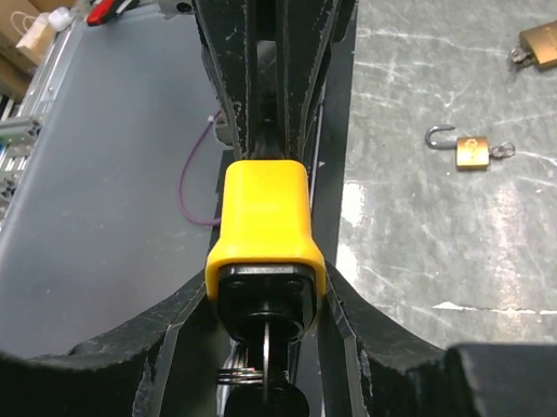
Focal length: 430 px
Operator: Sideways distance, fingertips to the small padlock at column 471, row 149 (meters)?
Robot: 0.204m right.
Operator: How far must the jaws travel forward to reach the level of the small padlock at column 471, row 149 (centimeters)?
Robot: About 27.2cm.
